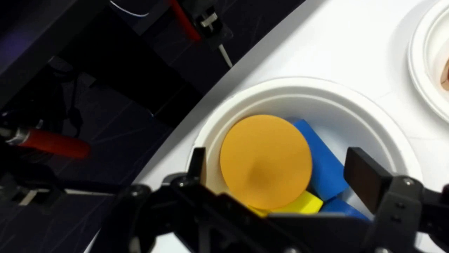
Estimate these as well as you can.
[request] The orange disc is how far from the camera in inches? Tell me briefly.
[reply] That's 7.7 inches.
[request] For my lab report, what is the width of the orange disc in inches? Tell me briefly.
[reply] Something like 2.7 inches.
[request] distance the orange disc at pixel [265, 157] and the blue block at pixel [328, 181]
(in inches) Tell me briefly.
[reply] It's about 2.0 inches.
